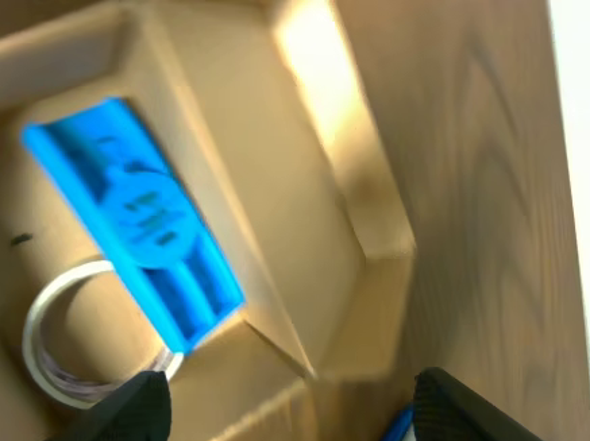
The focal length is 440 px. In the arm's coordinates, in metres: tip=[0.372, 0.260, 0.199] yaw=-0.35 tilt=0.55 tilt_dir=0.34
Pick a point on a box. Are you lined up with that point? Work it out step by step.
Box: pixel (278, 161)
Where the gripper would land: (164, 281)
Error right in the image ~ 0.066 m
Error up in the image ~ 0.067 m
Image right, in the arm's axes = (cos(yaw), sin(yaw)) = (cos(-0.35), sin(-0.35)) = (0.939, -0.343)
Image up, in the arm's axes = (-sin(yaw), cos(yaw)) = (0.343, 0.939)
Move = error right * image right + error up * image up = 0.066 * (0.939, -0.343) + 0.067 * (0.343, 0.939) = (0.085, 0.040) m
Target = tip + move = (0.372, 0.260) + (0.085, 0.040) = (0.457, 0.300) m
Distance to move = sqrt(0.085**2 + 0.040**2) = 0.094 m
Lined up (within 0.02 m)? 0.094 >= 0.02, so no
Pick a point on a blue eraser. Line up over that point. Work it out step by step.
Blue eraser: pixel (95, 150)
Where the gripper would land: (164, 281)
Error right in the image ~ -0.031 m
Error up in the image ~ 0.071 m
Image right, in the arm's axes = (cos(yaw), sin(yaw)) = (cos(-0.35), sin(-0.35)) = (0.939, -0.343)
Image up, in the arm's axes = (-sin(yaw), cos(yaw)) = (0.343, 0.939)
Move = error right * image right + error up * image up = -0.031 * (0.939, -0.343) + 0.071 * (0.343, 0.939) = (-0.005, 0.077) m
Target = tip + move = (0.372, 0.260) + (-0.005, 0.077) = (0.367, 0.337) m
Distance to move = sqrt((-0.005)**2 + 0.077**2) = 0.077 m
Lined up already (within 0.02 m)? 0.077 >= 0.02, so no
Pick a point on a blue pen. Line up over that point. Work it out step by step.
Blue pen: pixel (392, 438)
Where the gripper would land: (164, 281)
Error right in the image ~ 0.197 m
Error up in the image ~ -0.160 m
Image right, in the arm's axes = (cos(yaw), sin(yaw)) = (cos(-0.35), sin(-0.35)) = (0.939, -0.343)
Image up, in the arm's axes = (-sin(yaw), cos(yaw)) = (0.343, 0.939)
Move = error right * image right + error up * image up = 0.197 * (0.939, -0.343) + (-0.160) * (0.343, 0.939) = (0.130, -0.218) m
Target = tip + move = (0.372, 0.260) + (0.130, -0.218) = (0.502, 0.042) m
Distance to move = sqrt(0.130**2 + (-0.218)**2) = 0.254 m
Lined up already (within 0.02 m)? 0.254 >= 0.02, so no
